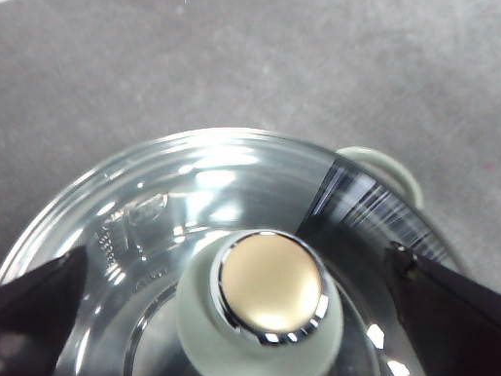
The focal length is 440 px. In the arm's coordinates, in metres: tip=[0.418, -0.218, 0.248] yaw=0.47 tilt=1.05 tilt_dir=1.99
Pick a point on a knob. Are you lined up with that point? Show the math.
Knob: pixel (271, 285)
Going straight down, the gripper lands at: (228, 312)
Offset right in the image ≈ 0.017 m
Offset up in the image ≈ 0.011 m
Image right, in the arm's axes = (cos(yaw), sin(yaw)) = (cos(0.47), sin(0.47)) = (0.892, 0.453)
Image up, in the arm's axes = (-sin(yaw), cos(yaw)) = (-0.453, 0.892)
Move = offset right × image right + offset up × image up = 0.017 × (0.892, 0.453) + 0.011 × (-0.453, 0.892) = (0.010, 0.018) m
Goal = tip + move = (0.418, -0.218) + (0.010, 0.018) = (0.428, -0.200) m
Length of the move = √(0.010² + 0.018²) = 0.021 m
Lined up (within 0.02 m)? 0.021 ≥ 0.02, so no
